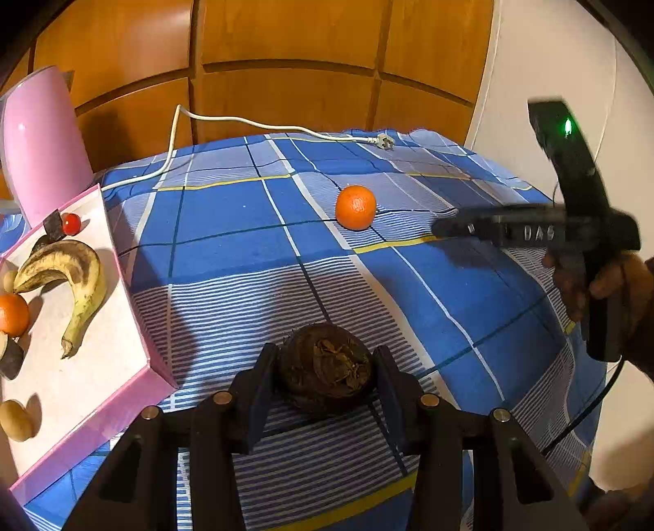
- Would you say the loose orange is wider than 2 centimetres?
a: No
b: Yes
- b
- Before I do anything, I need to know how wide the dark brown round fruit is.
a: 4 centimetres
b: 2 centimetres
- a
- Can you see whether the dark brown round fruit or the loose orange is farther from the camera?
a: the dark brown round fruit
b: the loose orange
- b
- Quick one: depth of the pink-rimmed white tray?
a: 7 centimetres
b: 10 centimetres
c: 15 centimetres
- b
